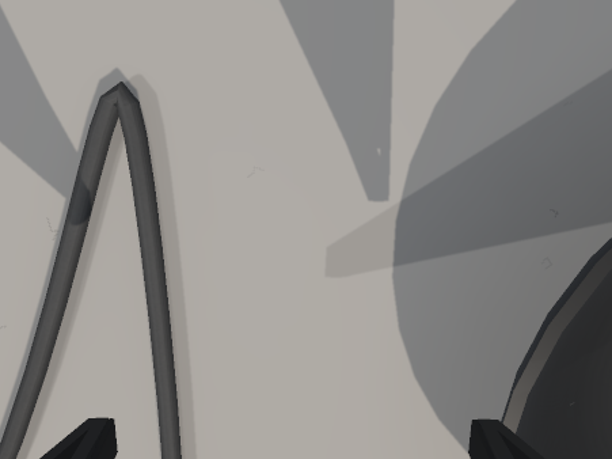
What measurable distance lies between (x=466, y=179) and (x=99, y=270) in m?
0.094

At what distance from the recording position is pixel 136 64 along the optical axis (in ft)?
0.478

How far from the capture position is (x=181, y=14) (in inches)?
5.63

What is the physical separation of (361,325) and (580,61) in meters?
0.083

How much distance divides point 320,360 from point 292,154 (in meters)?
0.056

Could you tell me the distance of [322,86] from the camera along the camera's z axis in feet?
0.487

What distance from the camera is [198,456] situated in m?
0.176

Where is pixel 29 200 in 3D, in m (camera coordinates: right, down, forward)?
(-0.068, -0.007, 0.154)

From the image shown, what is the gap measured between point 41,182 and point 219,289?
0.051 meters

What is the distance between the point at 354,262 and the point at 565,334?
0.052 m

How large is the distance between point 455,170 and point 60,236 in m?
0.099

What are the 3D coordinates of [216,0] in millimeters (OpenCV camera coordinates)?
(-20, -52, 142)

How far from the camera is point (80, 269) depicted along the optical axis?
0.523 ft

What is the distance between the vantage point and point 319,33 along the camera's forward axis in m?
0.145

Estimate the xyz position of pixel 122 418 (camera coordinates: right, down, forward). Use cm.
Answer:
(-5.0, 5.2, 17.2)

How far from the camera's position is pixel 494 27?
0.146 metres

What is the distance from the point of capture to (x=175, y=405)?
16.7 centimetres

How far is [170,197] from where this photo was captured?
0.155m
